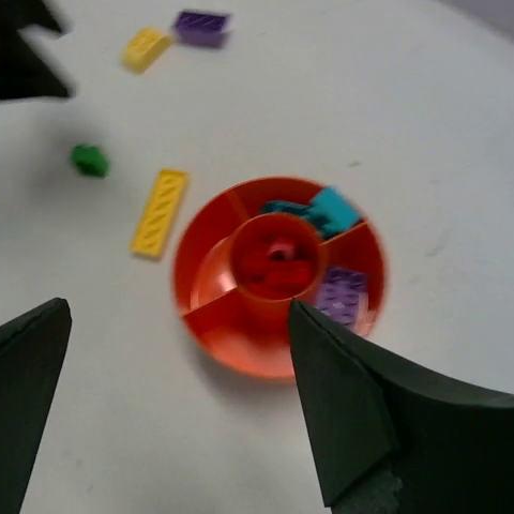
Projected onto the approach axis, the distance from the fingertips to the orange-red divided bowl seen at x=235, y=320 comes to 0.11 meters.
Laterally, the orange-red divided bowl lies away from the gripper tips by 0.04 meters to the right.
